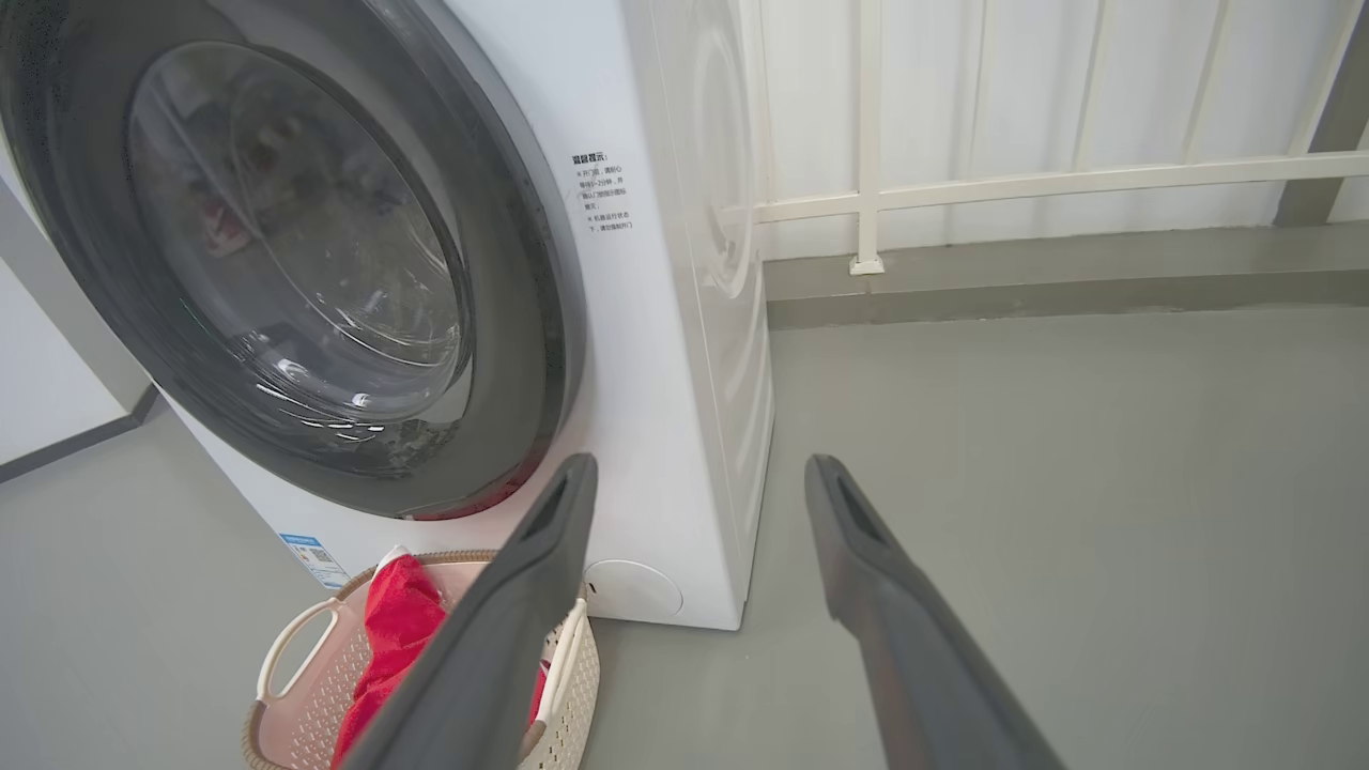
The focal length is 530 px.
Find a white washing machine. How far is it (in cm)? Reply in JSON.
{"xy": [391, 201], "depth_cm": 36.1}
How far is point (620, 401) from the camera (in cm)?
38.5
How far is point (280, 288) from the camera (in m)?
0.440
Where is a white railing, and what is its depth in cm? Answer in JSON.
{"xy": [1043, 183], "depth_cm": 92.2}
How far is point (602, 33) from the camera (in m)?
0.263
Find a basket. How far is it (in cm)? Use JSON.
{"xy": [292, 725], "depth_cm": 43.9}
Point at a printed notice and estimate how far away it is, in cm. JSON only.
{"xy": [601, 180], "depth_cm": 30.1}
